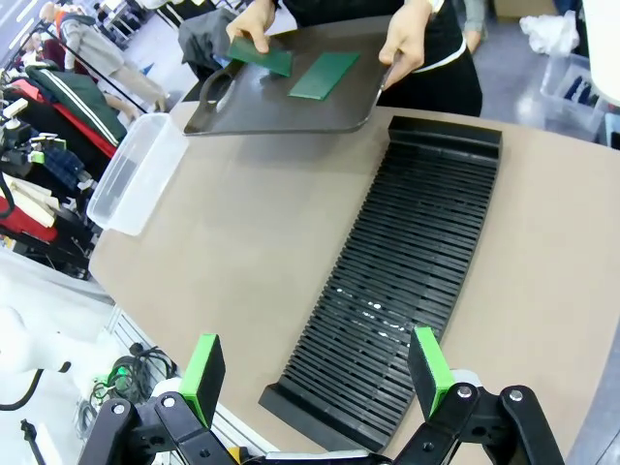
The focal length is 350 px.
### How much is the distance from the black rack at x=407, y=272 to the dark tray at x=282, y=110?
About 0.336 metres, straight-line.

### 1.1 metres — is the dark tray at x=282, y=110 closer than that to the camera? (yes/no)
Yes

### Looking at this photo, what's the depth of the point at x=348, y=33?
Around 0.578 metres.

